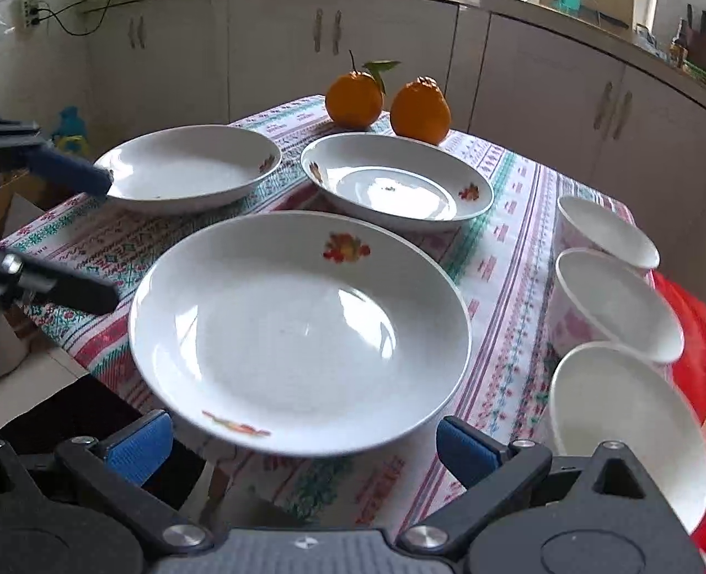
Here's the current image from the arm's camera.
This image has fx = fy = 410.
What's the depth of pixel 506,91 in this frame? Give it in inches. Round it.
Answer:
~38 in.
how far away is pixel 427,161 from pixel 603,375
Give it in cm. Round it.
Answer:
~30 cm.
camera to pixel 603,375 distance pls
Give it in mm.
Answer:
~189 mm.
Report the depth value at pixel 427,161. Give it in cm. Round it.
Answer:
~43 cm.
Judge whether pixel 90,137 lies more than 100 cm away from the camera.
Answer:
Yes.
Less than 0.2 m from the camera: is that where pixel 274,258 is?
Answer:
No.
